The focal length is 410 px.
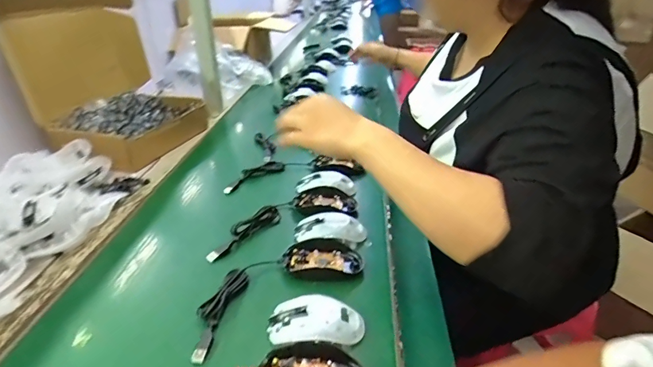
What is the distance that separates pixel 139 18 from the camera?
4.230ft

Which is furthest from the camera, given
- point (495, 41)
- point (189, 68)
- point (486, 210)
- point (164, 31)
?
point (164, 31)

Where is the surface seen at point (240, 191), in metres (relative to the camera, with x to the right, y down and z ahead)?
(-0.154, 0.014, 0.728)

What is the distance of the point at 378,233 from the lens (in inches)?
24.67

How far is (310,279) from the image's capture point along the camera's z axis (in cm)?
51.7

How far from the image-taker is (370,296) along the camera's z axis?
498 mm

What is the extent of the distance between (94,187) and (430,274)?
24.39 inches

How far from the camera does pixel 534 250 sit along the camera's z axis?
0.524 metres

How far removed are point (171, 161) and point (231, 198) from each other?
191 millimetres

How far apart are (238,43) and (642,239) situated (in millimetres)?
1386

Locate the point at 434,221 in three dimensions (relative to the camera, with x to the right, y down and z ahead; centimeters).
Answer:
(11.9, 4.1, 44.9)

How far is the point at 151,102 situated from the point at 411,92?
627 millimetres

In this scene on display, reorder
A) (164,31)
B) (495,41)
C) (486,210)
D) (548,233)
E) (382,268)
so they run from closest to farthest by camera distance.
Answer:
1. (486,210)
2. (548,233)
3. (382,268)
4. (495,41)
5. (164,31)

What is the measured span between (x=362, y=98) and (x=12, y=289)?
3.175ft

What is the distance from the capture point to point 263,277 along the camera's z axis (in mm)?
519

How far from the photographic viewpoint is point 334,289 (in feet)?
1.662

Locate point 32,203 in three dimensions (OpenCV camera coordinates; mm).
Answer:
(-398, 28, 552)

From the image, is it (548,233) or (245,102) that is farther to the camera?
(245,102)

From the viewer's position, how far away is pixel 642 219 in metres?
1.180

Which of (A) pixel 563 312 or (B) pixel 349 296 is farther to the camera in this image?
(A) pixel 563 312

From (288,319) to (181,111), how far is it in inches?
28.42

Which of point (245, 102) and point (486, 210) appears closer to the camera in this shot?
point (486, 210)

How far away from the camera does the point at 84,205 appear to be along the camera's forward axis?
623 millimetres
